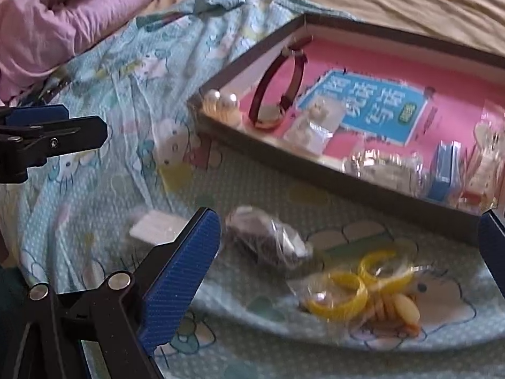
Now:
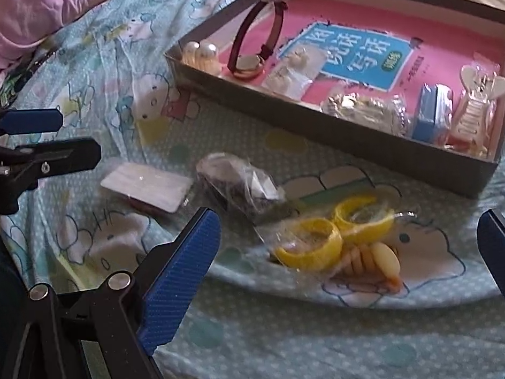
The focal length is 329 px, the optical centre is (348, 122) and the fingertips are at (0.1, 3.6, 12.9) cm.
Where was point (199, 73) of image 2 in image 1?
[221, 124]
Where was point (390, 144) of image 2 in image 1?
[408, 202]
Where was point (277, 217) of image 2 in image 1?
[307, 271]
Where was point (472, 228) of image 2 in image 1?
[482, 276]
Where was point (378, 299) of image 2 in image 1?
[399, 343]
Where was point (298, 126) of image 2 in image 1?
[320, 180]
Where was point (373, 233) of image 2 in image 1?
[395, 286]
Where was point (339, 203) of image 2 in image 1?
[363, 257]
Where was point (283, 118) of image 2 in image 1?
[306, 172]
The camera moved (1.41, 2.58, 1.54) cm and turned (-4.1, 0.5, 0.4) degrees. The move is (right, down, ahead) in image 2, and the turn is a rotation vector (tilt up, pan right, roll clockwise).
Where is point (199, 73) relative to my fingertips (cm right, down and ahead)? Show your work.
In image 1: (221, 124)
Lens distortion: too large to triangulate
Estimated depth ≈ 25.9 cm
Right of the camera ≈ -12.8 cm
Down from the camera ≈ -4.2 cm
From the fingertips = (right, down, depth) - fingertips = (-12.8, -4.2, 25.9) - (0.1, 3.6, 12.9) = (-12.9, -7.8, 13.0) cm
If I closed now, would that point be between the fingertips? no
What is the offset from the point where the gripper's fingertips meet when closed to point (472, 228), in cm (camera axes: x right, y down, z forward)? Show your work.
In image 1: (482, 276)
Lens distortion: too large to triangulate
Estimated depth ≈ 19.2 cm
Right of the camera ≈ 7.9 cm
Down from the camera ≈ 6.7 cm
From the fingertips = (right, down, depth) - fingertips = (7.9, 6.7, 19.2) - (0.1, 3.6, 12.9) = (7.8, 3.1, 6.3) cm
If I closed now, would that point be between the fingertips? no
